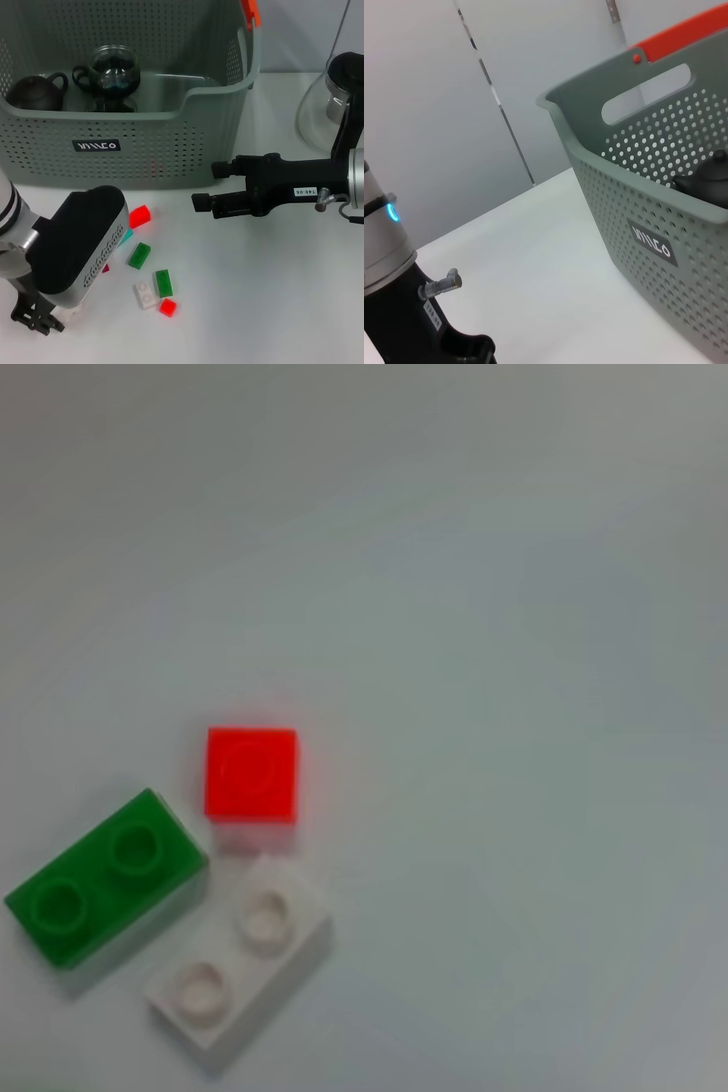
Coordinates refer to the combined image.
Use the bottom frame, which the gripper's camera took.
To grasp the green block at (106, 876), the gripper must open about 1.6 centimeters.
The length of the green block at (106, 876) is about 3.1 centimeters.
